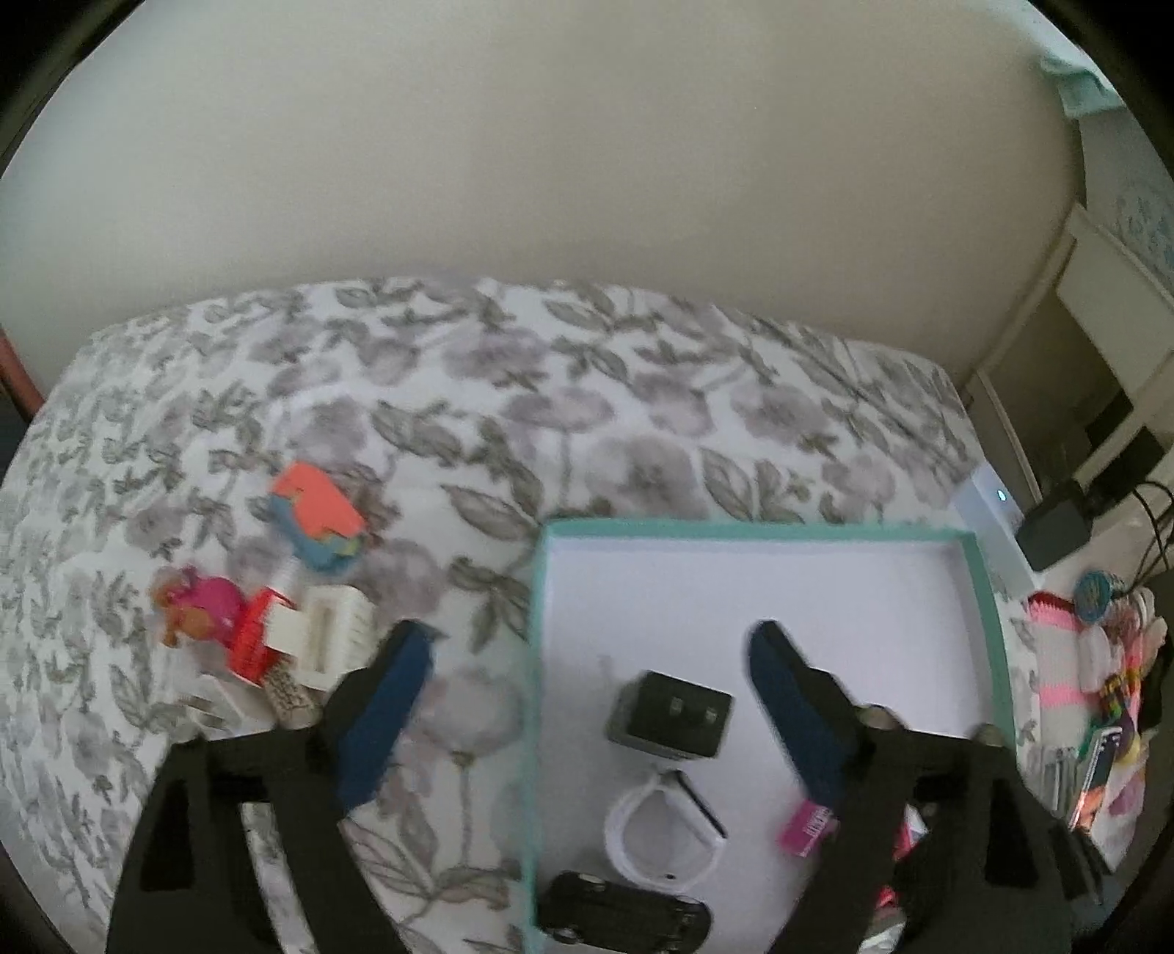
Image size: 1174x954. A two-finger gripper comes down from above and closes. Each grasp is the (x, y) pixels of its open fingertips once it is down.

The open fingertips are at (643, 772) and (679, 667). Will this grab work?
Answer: Yes

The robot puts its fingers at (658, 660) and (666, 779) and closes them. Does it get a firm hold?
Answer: Yes

